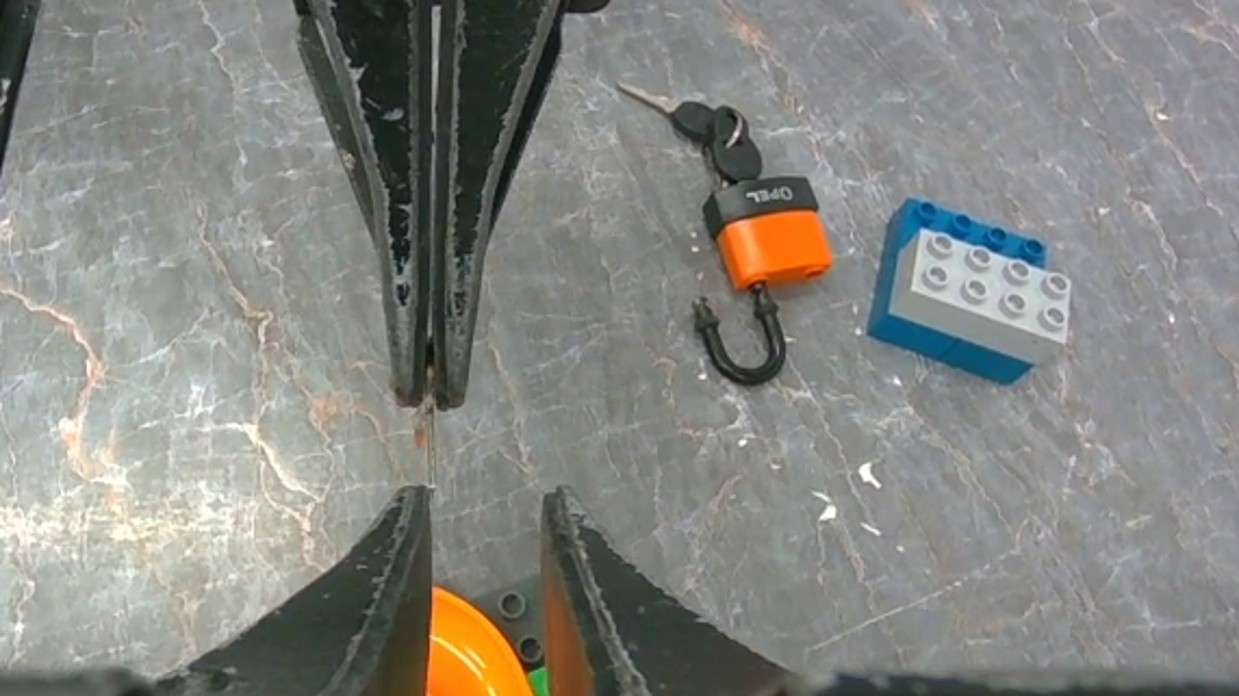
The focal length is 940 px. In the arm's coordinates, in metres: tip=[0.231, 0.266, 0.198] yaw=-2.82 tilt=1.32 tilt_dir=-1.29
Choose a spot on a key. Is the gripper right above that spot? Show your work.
Key: pixel (688, 113)
Spot straight below the gripper: (416, 674)
Offset right in the image ≈ 0.116 m
Offset up in the image ≈ 0.249 m
Image right, in the arm's axes = (cos(yaw), sin(yaw)) = (cos(-2.82), sin(-2.82)) = (-0.949, -0.316)
Image up, in the arm's axes = (-sin(yaw), cos(yaw)) = (0.316, -0.949)
Move = offset right · image right + offset up · image up = 0.116 · (-0.949, -0.316) + 0.249 · (0.316, -0.949) = (-0.031, -0.273) m
Target = tip + move = (0.231, 0.266) + (-0.031, -0.273) = (0.200, -0.007) m
Distance to move = √((-0.031)² + (-0.273)²) = 0.275 m
Lined up (within 0.02 m)? 0.275 ≥ 0.02, so no
